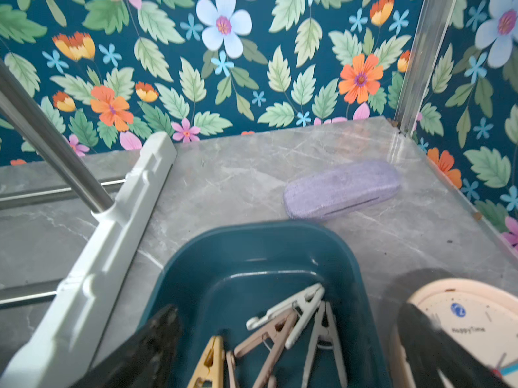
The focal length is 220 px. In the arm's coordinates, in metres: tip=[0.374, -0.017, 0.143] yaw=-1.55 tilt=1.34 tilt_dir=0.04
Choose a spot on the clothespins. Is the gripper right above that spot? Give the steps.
Clothespins: pixel (286, 336)
Where the gripper would land: (298, 384)
Error right in the picture ≈ -0.008 m
Error up in the picture ≈ 0.027 m
Picture right, in the arm's axes = (cos(yaw), sin(yaw)) = (cos(-1.55), sin(-1.55)) = (0.021, -1.000)
Picture up, in the arm's axes = (-sin(yaw), cos(yaw)) = (1.000, 0.021)
Move = error right × picture right + error up × picture up = -0.008 × (0.021, -1.000) + 0.027 × (1.000, 0.021) = (0.027, 0.009) m
Target = tip + move = (0.374, -0.017) + (0.027, 0.009) = (0.401, -0.008) m
Distance to move = √(0.027² + 0.009²) = 0.028 m
Lined up (within 0.02 m)? 0.028 ≥ 0.02, so no
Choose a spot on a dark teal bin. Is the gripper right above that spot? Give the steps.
Dark teal bin: pixel (252, 257)
Where the gripper would land: (298, 384)
Error right in the picture ≈ -0.041 m
Error up in the picture ≈ 0.091 m
Picture right, in the arm's axes = (cos(yaw), sin(yaw)) = (cos(-1.55), sin(-1.55)) = (0.021, -1.000)
Picture up, in the arm's axes = (-sin(yaw), cos(yaw)) = (1.000, 0.021)
Move = error right × picture right + error up × picture up = -0.041 × (0.021, -1.000) + 0.091 × (1.000, 0.021) = (0.090, 0.043) m
Target = tip + move = (0.374, -0.017) + (0.090, 0.043) = (0.464, 0.026) m
Distance to move = √(0.090² + 0.043²) = 0.100 m
Lined up (within 0.02 m)? 0.100 ≥ 0.02, so no
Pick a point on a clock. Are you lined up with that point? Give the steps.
Clock: pixel (490, 326)
Where the gripper would land: (298, 384)
Error right in the picture ≈ 0.145 m
Error up in the picture ≈ 0.026 m
Picture right, in the arm's axes = (cos(yaw), sin(yaw)) = (cos(-1.55), sin(-1.55)) = (0.021, -1.000)
Picture up, in the arm's axes = (-sin(yaw), cos(yaw)) = (1.000, 0.021)
Move = error right × picture right + error up × picture up = 0.145 × (0.021, -1.000) + 0.026 × (1.000, 0.021) = (0.029, -0.144) m
Target = tip + move = (0.374, -0.017) + (0.029, -0.144) = (0.403, -0.161) m
Distance to move = √(0.029² + (-0.144)²) = 0.147 m
Lined up (within 0.02 m)? 0.147 ≥ 0.02, so no
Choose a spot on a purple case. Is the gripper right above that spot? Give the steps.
Purple case: pixel (340, 190)
Where the gripper would land: (298, 384)
Error right in the picture ≈ 0.062 m
Error up in the picture ≈ 0.171 m
Picture right, in the arm's axes = (cos(yaw), sin(yaw)) = (cos(-1.55), sin(-1.55)) = (0.021, -1.000)
Picture up, in the arm's axes = (-sin(yaw), cos(yaw)) = (1.000, 0.021)
Move = error right × picture right + error up × picture up = 0.062 × (0.021, -1.000) + 0.171 × (1.000, 0.021) = (0.172, -0.058) m
Target = tip + move = (0.374, -0.017) + (0.172, -0.058) = (0.546, -0.075) m
Distance to move = √(0.172² + (-0.058)²) = 0.182 m
Lined up (within 0.02 m)? 0.182 ≥ 0.02, so no
